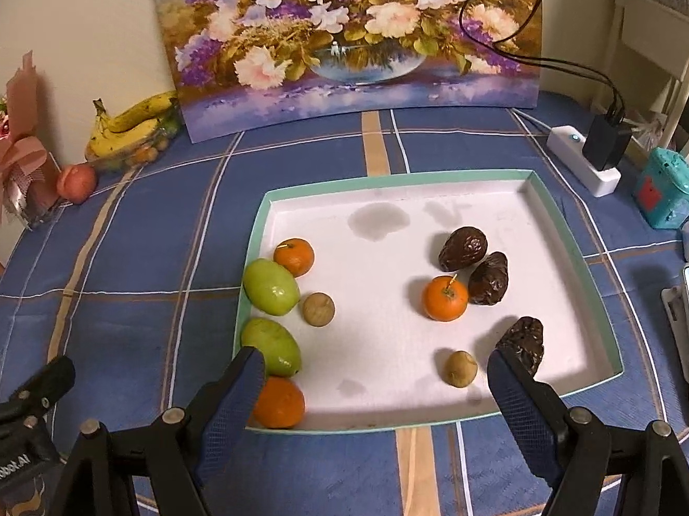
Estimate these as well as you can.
Would rotating the camera to the right push the power strip further from the centre of view?
no

Hauling the power strip over to the small tan fruit at (319, 309), which side of the power strip is the trailing side, right or left?
right

